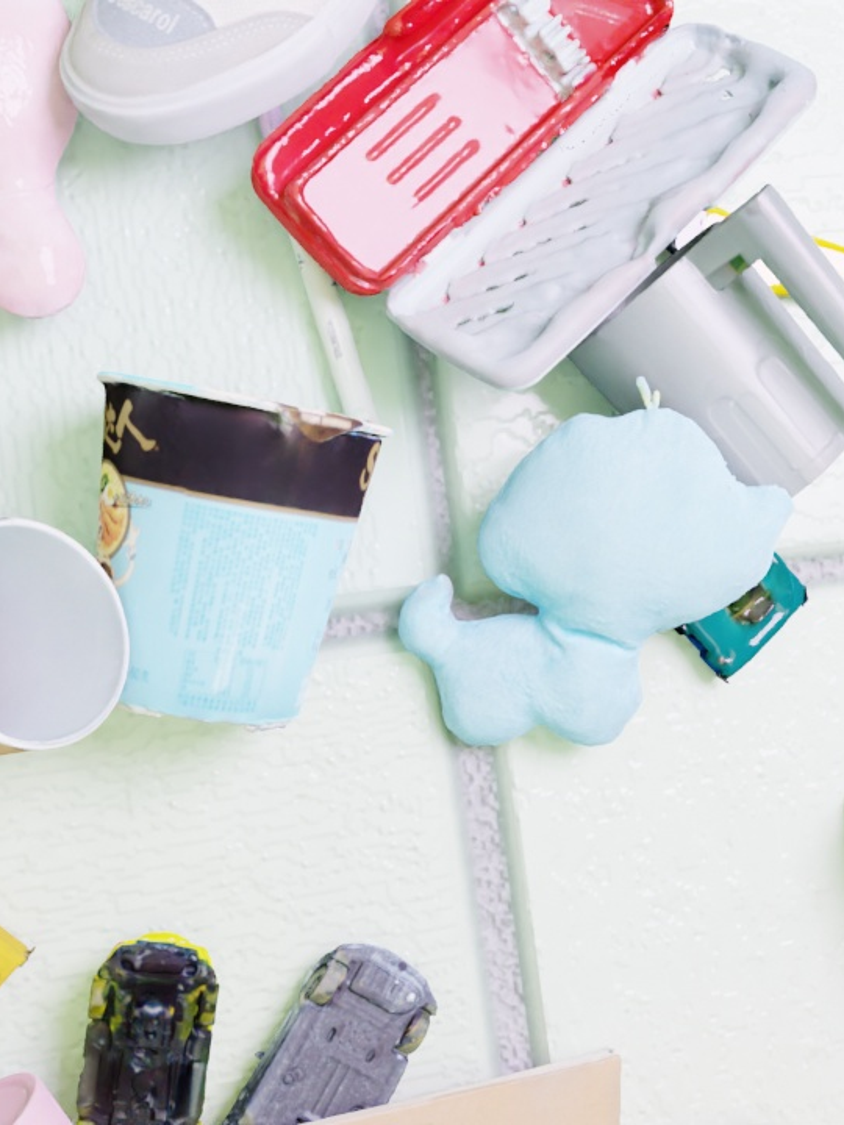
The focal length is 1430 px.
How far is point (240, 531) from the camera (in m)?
0.488
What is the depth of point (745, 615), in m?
0.617
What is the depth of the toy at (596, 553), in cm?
58.0
